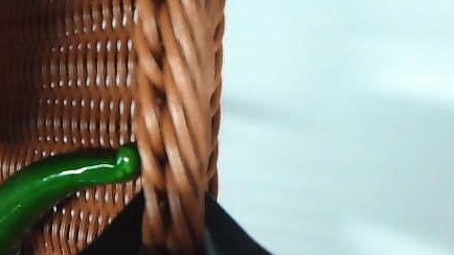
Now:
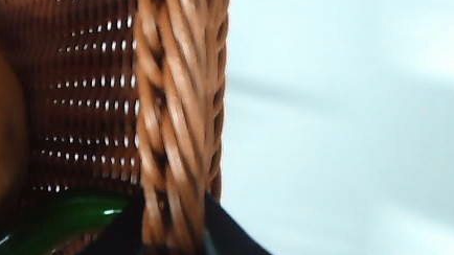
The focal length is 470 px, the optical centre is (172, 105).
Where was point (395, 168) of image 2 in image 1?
[298, 187]
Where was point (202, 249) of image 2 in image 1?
on the gripper
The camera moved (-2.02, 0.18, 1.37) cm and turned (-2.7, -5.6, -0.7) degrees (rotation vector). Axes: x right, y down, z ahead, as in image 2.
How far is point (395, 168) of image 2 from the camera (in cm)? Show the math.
In image 1: (298, 187)
Lens distortion: small
Corrected for the turn = (298, 187) rotated by (2.7, 5.6, 0.7) degrees = (347, 168)
Parallax in x = 347 − 395 = -48 px
Pixels from centre = 347 − 172 = 175 px
Depth = (focal length × move right − pixels from centre × move ahead) ÷ parallax = (470 × (-2.02) − 175 × 1.37) ÷ (-48) = (-949.4 − 239.75) ÷ (-48) = -1189.15 ÷ (-48) = 24.8 cm
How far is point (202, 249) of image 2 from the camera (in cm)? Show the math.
In image 1: it moves with the camera, so can't triangulate
Estimated depth ≈ 10.1 cm
